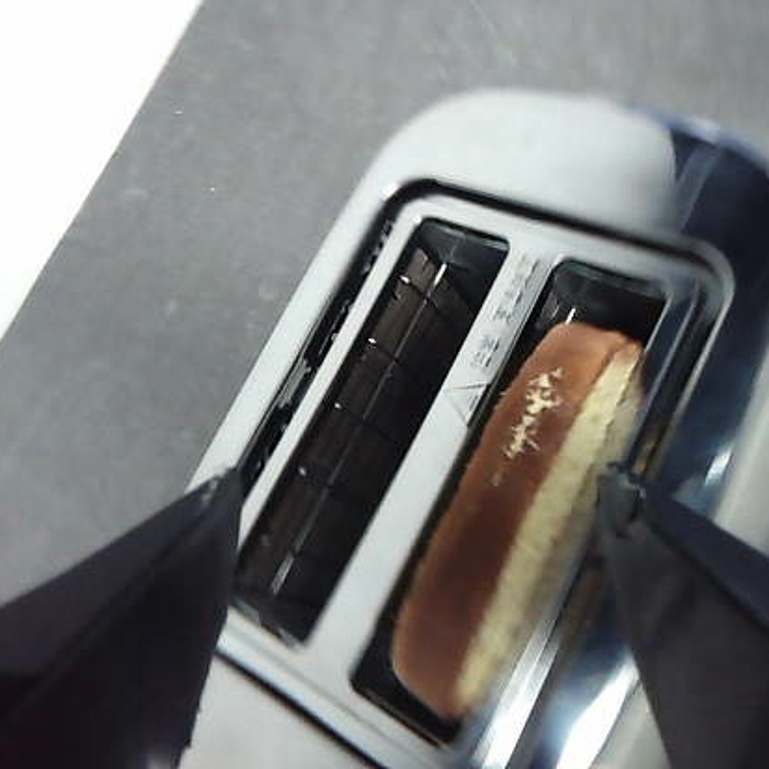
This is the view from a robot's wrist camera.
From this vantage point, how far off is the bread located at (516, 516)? Around 198 millimetres
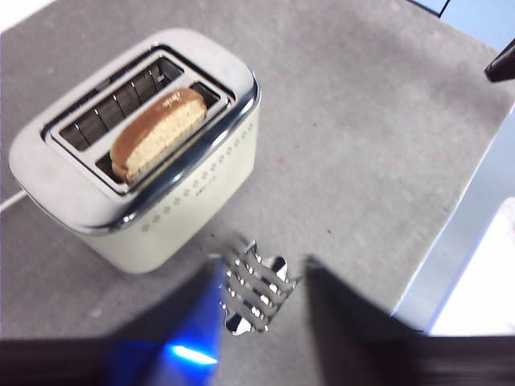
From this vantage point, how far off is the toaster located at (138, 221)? Around 344 millimetres
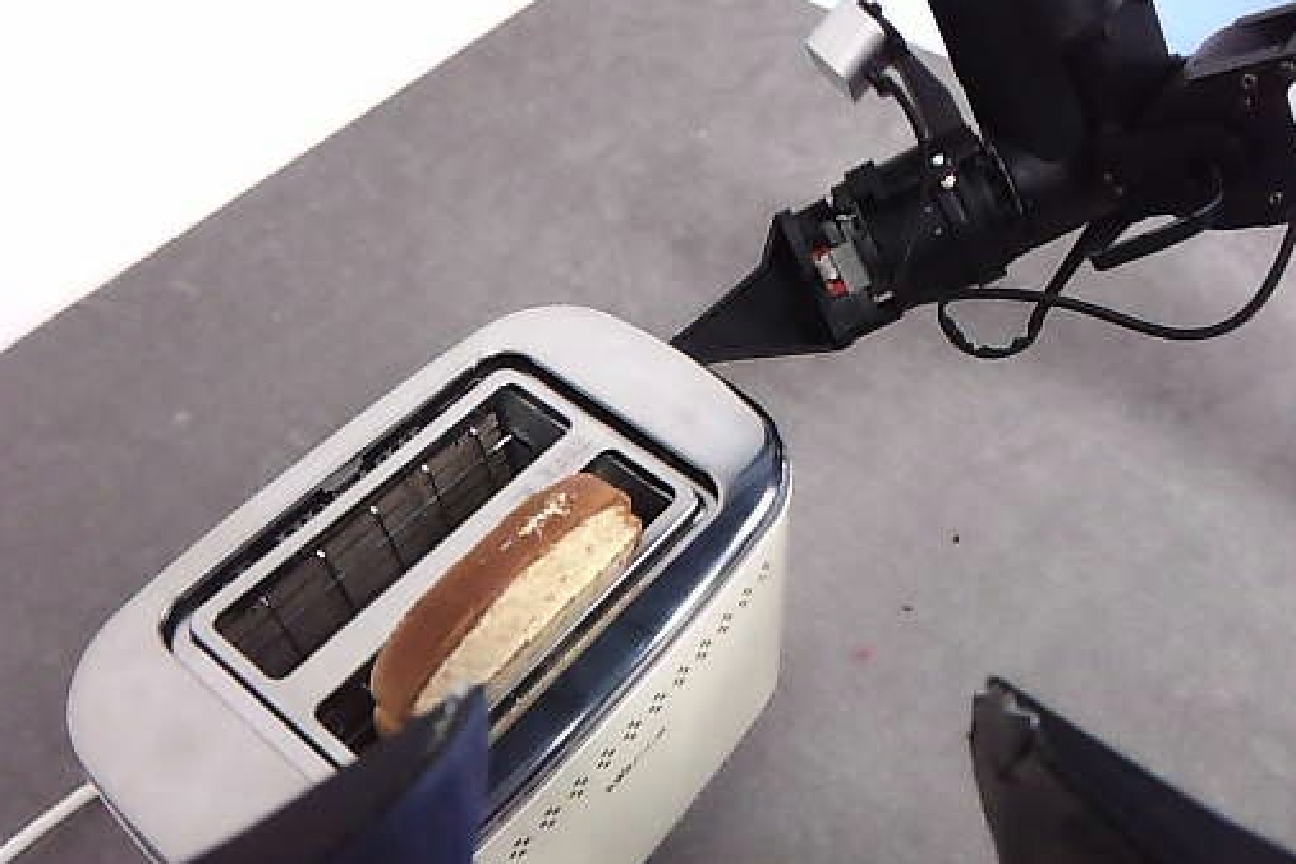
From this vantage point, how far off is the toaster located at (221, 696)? Around 376 millimetres
